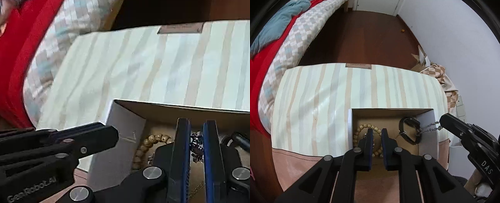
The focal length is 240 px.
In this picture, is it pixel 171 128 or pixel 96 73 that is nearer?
pixel 171 128

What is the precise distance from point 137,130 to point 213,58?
131 millimetres

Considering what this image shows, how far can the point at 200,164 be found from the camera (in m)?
0.245

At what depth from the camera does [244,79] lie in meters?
0.245

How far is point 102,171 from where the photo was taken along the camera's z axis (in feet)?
0.824

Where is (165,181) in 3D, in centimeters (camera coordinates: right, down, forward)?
(1.3, 2.8, 8.0)

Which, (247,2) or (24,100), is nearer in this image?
(24,100)

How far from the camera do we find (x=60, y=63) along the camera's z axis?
495mm

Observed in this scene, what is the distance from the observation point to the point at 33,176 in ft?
0.368

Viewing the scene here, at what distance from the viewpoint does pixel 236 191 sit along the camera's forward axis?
69 mm

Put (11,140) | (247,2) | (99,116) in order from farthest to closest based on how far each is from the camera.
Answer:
1. (247,2)
2. (99,116)
3. (11,140)

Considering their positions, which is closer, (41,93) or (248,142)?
(248,142)

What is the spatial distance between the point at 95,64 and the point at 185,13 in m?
0.668

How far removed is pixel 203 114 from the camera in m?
0.200

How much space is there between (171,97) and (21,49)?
384 millimetres

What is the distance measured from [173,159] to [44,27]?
0.512m

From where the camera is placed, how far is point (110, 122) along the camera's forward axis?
256 mm

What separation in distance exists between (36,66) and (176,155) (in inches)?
17.96

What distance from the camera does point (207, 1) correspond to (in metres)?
0.886

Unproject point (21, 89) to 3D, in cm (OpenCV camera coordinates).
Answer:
(-22.6, -1.6, 47.8)

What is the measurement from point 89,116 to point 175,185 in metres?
0.305

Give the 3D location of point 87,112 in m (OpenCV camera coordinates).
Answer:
(-0.061, 0.018, 0.379)

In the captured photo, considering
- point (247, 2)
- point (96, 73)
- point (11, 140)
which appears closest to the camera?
point (11, 140)
